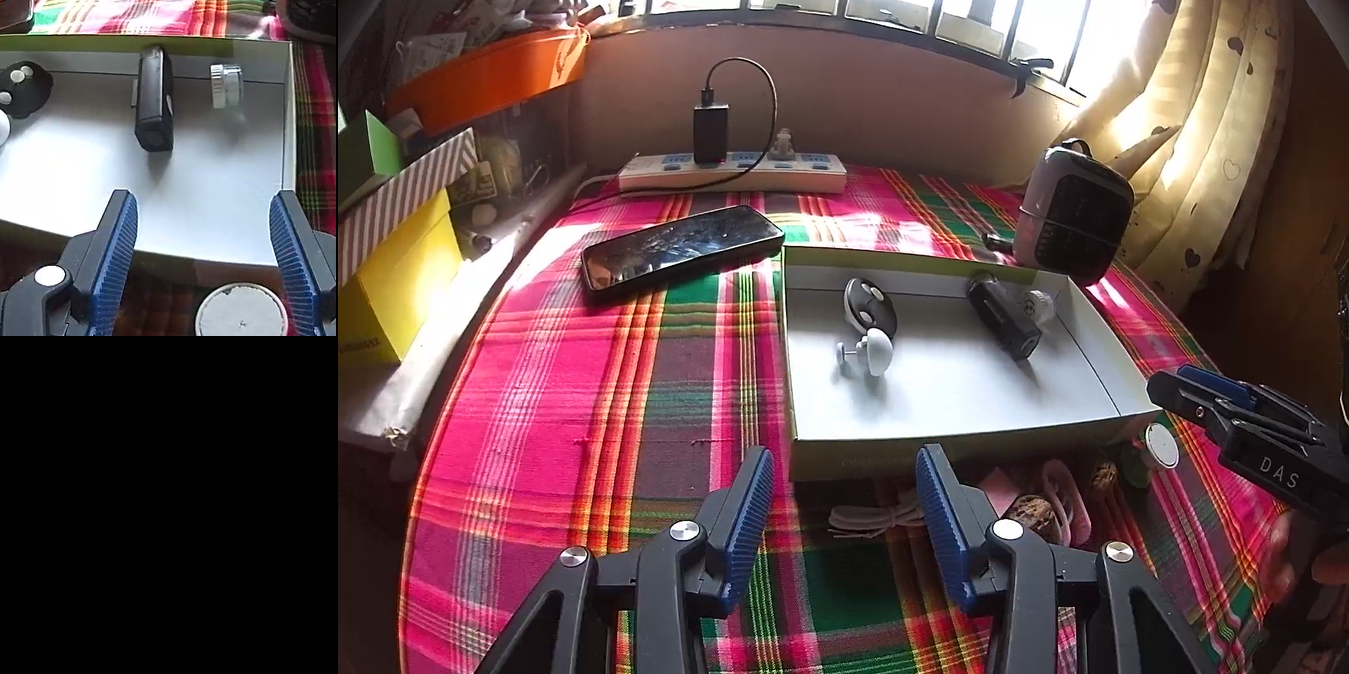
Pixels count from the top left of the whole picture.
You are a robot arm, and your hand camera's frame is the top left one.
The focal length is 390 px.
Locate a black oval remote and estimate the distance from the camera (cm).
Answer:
[20, 88], 25.4 cm

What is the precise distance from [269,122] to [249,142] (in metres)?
0.021

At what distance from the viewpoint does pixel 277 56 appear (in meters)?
0.233

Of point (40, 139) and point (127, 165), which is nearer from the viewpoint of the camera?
point (127, 165)

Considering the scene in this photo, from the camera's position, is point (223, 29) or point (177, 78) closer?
point (177, 78)

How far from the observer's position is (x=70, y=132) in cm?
24.7

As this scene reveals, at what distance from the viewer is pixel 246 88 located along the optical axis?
0.250m

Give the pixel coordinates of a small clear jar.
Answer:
[226, 85]

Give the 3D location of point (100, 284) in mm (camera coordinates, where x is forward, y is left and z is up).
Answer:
(84, 15, -26)

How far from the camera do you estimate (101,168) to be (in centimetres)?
22.7

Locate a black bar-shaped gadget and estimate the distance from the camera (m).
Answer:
(154, 99), 0.216 m

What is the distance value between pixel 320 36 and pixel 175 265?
0.669ft

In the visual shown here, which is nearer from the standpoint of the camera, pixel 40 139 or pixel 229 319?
pixel 229 319

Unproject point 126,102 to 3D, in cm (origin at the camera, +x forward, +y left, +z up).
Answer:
(25.6, 2.8, 4.4)

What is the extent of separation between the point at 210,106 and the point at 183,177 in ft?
0.183

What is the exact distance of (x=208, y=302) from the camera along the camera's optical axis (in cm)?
14.2

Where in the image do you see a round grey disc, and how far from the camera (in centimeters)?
[241,324], 13.6 centimeters

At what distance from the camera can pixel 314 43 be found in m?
0.272

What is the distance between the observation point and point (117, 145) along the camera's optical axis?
0.235 meters

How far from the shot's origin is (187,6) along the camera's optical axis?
33.0cm
